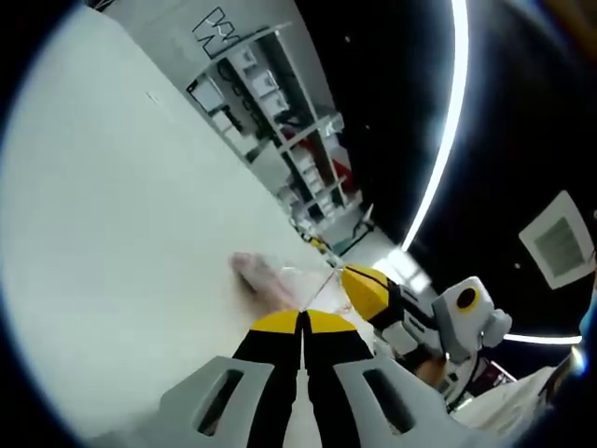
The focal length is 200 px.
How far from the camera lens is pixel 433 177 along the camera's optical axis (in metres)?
2.23

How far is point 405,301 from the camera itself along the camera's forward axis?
0.470 ft

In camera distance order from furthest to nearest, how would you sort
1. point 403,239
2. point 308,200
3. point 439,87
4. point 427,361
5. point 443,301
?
point 403,239, point 308,200, point 439,87, point 443,301, point 427,361

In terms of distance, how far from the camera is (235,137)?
2.29 meters

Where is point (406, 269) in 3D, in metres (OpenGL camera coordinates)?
(3.069, -1.376, -5.109)

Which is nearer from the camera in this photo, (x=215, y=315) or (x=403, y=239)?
(x=215, y=315)

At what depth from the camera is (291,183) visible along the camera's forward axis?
417.8 centimetres

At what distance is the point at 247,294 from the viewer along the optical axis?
0.594 ft

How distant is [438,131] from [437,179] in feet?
2.27

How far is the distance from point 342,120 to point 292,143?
3.346 feet

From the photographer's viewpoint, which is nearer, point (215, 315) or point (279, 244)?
point (215, 315)

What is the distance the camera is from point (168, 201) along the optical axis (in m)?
0.16

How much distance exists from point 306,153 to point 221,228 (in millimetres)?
3104

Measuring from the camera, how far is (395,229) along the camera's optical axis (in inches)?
206.71

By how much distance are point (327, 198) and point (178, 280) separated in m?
4.24

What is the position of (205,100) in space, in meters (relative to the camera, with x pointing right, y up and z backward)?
(-1.099, 1.397, -1.756)

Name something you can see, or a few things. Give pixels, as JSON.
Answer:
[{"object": "clear resealable bag", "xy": [270, 277]}, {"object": "white worktop", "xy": [112, 233]}]

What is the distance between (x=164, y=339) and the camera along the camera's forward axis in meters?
0.07
